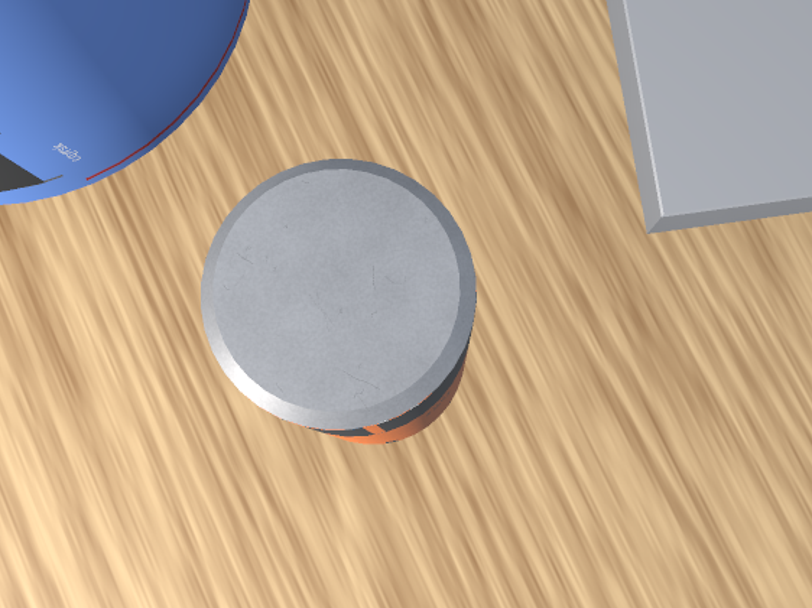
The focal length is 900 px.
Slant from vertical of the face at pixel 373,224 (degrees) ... 90
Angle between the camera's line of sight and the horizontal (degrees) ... 79
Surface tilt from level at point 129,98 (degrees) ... 88
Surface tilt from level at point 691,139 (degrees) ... 0
